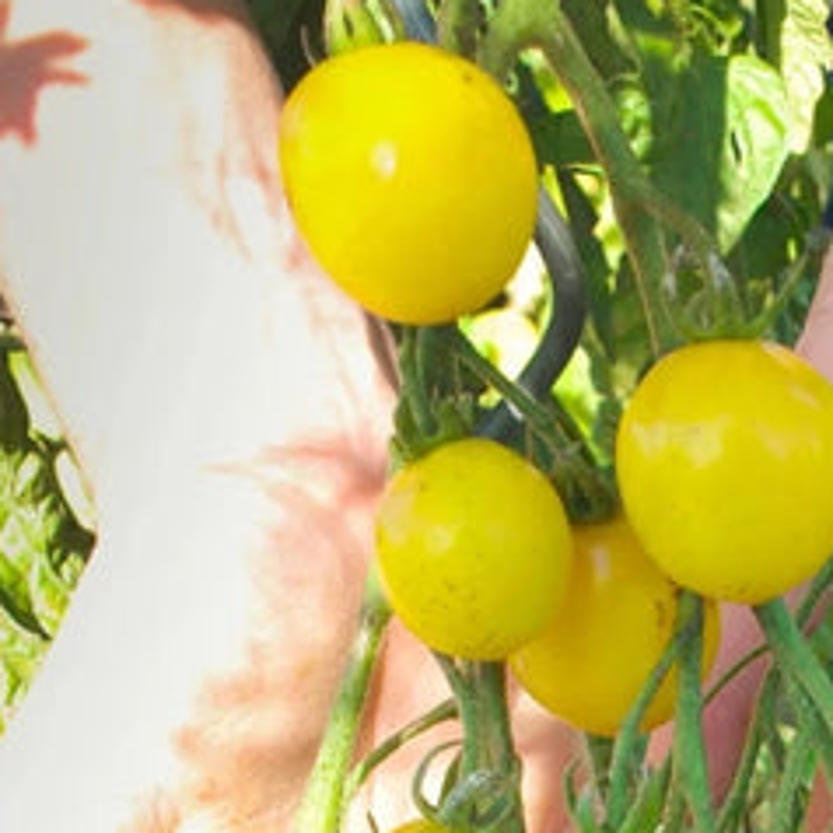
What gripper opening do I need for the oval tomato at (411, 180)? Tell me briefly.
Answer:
To fit around the oval tomato at (411, 180), the fingers should spread 29 millimetres.
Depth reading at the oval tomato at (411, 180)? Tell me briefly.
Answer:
Seen from the camera, the oval tomato at (411, 180) lies at a depth of 308 millimetres.
